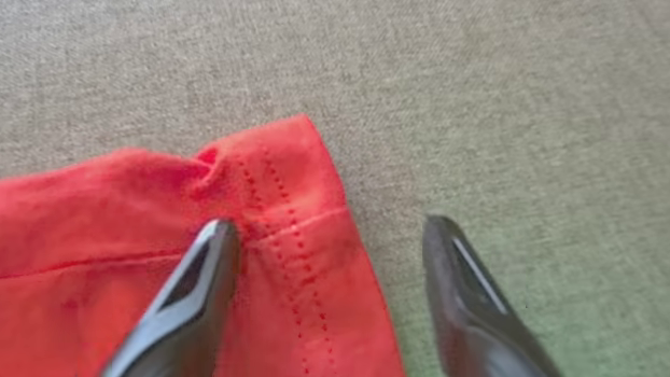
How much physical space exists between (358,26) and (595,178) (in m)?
0.064

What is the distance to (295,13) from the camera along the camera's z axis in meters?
0.132

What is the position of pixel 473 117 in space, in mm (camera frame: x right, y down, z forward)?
(30, -15, 117)

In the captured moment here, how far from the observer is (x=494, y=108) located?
0.117m

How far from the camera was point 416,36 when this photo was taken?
12.8cm

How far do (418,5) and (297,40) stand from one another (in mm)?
31

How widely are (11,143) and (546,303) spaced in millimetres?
118

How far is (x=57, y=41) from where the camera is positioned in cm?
13.0

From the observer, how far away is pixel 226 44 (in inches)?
5.04

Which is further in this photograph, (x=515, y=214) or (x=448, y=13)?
(x=448, y=13)

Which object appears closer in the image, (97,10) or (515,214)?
(515,214)

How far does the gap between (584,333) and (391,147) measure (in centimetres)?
5.2

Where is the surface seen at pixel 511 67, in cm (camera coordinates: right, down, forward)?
(4.0, -2.7, 12.1)

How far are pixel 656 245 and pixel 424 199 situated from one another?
4.5cm

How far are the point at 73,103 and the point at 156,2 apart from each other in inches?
1.36

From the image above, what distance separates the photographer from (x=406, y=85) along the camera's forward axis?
4.79 inches

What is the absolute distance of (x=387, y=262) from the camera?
0.108m

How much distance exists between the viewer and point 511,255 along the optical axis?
104mm

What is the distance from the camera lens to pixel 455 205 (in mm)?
109

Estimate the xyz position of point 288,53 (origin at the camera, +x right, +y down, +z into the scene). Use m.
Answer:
(-0.011, -0.032, 0.127)
